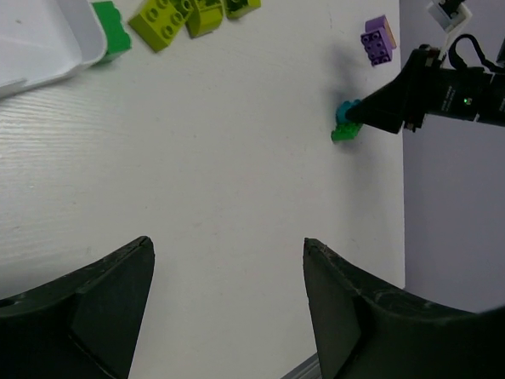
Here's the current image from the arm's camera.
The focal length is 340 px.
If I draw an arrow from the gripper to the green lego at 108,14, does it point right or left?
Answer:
Left.
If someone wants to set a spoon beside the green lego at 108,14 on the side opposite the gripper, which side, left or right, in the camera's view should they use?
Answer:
Left.
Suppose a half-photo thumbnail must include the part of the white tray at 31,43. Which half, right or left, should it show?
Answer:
Left.
